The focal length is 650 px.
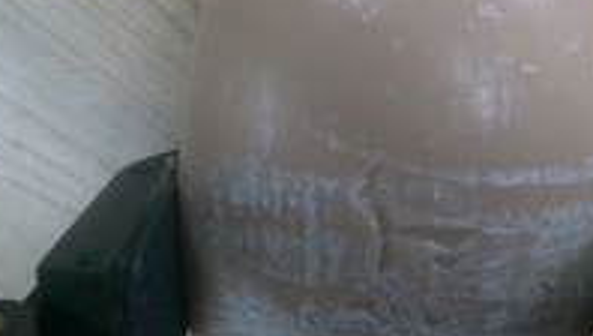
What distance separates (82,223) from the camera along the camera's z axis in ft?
0.243

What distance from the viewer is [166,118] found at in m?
0.098

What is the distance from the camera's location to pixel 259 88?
6.7 centimetres

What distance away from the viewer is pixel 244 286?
0.241ft

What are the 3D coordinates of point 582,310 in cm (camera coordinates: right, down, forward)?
(3.4, 1.7, 7.4)

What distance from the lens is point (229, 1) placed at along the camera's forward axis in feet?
0.233

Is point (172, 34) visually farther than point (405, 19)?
Yes

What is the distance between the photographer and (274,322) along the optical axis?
0.240 ft

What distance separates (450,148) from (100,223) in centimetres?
3.9

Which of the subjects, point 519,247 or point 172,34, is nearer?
point 519,247

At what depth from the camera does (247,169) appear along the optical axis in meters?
0.069

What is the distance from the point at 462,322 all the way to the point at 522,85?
2.7 cm

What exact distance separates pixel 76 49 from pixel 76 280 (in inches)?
1.72

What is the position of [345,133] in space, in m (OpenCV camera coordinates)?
(0.005, -0.003, 0.064)

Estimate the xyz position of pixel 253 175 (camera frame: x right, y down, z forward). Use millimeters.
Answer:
(-4, 1, 69)

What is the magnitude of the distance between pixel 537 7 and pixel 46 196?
0.078 metres

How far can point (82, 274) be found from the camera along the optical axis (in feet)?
0.211

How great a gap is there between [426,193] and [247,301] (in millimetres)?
24

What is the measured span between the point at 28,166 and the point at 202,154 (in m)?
0.043

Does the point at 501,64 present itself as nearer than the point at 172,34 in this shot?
Yes

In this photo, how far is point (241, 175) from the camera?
6.9 cm
